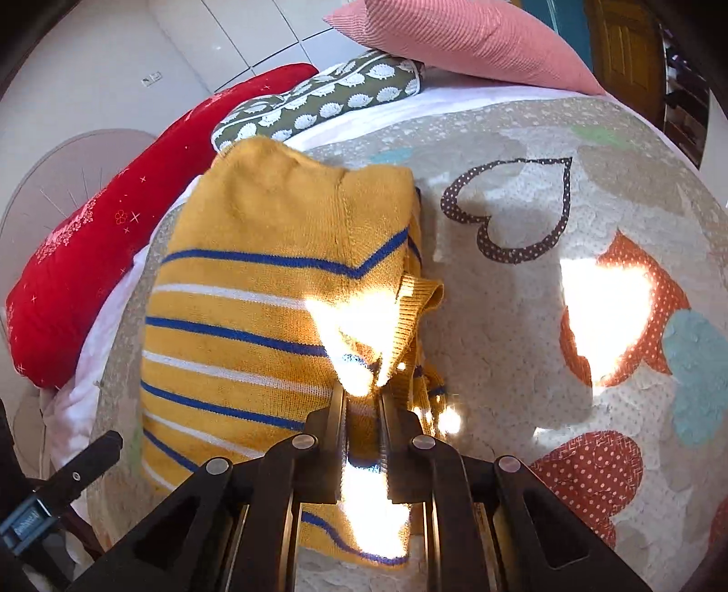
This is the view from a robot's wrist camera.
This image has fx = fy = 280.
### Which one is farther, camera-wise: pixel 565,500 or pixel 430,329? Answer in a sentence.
Pixel 430,329 is more distant.

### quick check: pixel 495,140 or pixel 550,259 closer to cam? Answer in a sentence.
Pixel 550,259 is the nearer one.

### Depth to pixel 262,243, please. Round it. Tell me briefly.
Estimated at 14 cm.

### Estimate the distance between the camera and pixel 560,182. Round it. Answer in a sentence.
It's about 16 cm away.

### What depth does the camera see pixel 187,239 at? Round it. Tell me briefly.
Roughly 15 cm from the viewpoint.

